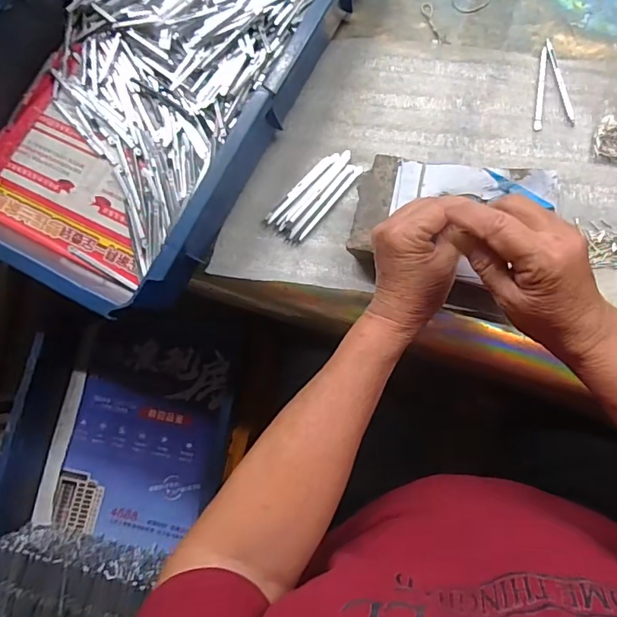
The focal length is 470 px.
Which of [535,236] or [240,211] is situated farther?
[240,211]

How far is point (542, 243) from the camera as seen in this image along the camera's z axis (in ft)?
0.798

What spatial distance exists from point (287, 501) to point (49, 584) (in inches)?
19.89

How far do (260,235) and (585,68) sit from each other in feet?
1.151

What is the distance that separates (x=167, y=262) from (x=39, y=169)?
0.702 ft

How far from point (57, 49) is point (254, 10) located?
21.1 cm

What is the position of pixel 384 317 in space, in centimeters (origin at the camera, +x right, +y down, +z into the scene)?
(5.7, 0.5, 33.0)

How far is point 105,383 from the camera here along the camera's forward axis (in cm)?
75.1

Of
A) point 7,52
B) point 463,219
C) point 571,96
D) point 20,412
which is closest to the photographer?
point 463,219

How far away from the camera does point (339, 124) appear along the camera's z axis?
0.445 metres

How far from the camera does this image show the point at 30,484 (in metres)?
0.727

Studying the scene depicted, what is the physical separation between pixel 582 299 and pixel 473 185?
0.508 feet

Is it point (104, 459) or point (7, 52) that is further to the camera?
point (104, 459)

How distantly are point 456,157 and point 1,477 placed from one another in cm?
68.0

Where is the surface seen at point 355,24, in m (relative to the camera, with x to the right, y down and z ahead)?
(0.051, -0.294, 0.455)

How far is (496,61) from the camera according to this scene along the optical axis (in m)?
0.414

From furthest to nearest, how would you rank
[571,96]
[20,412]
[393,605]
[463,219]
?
[20,412]
[571,96]
[463,219]
[393,605]

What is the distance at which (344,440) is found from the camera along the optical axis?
0.324 metres

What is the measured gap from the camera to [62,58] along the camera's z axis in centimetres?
49.7

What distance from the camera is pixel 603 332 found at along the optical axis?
26.2 cm

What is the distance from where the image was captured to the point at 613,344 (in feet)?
0.858

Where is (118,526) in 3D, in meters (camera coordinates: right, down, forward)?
(-0.246, 0.288, 0.725)
